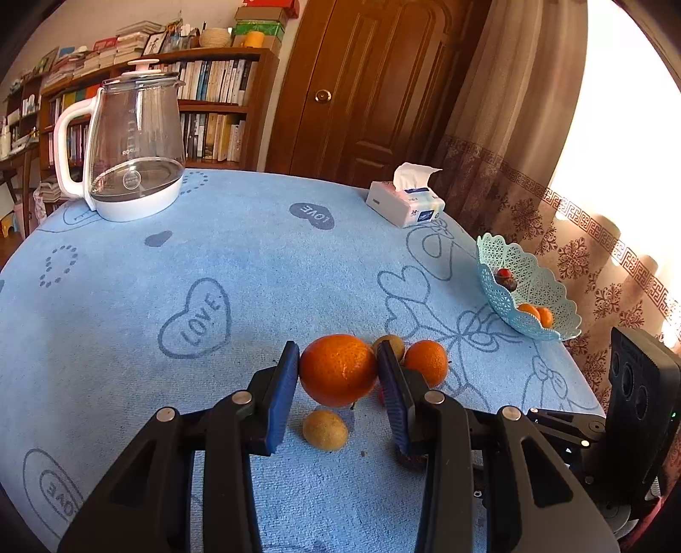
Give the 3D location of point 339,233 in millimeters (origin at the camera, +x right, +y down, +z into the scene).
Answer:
(2, -62, 342)

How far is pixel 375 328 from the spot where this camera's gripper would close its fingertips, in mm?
109

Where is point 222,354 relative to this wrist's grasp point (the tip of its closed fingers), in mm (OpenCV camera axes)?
(-83, 18, 40)

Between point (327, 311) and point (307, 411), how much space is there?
97 millimetres

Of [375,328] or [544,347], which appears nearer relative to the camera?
[375,328]

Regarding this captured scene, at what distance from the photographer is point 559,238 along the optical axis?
0.544 metres

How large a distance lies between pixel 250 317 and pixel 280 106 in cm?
119.1

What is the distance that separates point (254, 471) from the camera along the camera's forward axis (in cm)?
11.6

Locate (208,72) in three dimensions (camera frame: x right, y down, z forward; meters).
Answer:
(-0.545, -0.875, 0.739)

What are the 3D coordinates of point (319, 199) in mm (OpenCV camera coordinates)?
(-30, -133, 416)

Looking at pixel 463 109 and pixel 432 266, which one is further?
pixel 463 109

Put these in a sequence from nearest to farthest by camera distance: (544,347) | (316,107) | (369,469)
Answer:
(369,469), (544,347), (316,107)

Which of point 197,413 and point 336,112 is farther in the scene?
point 336,112

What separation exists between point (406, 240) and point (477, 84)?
3.031ft

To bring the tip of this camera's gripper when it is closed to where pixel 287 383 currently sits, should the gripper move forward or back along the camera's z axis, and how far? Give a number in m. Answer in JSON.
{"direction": "back", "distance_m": 0.037}

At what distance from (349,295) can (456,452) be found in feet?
0.679

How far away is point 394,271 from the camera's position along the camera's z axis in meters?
0.307

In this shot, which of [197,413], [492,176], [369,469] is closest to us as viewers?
[197,413]

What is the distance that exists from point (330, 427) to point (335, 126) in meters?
1.258

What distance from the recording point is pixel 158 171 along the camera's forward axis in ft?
0.821

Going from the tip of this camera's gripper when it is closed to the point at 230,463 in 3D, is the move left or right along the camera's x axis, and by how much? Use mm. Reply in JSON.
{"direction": "left", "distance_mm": 26}

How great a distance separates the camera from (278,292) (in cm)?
23.3

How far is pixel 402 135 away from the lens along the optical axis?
1119 mm

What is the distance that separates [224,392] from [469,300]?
0.971 feet

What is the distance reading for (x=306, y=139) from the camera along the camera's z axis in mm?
1124

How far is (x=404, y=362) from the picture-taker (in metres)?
0.190

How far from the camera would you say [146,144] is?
0.734ft
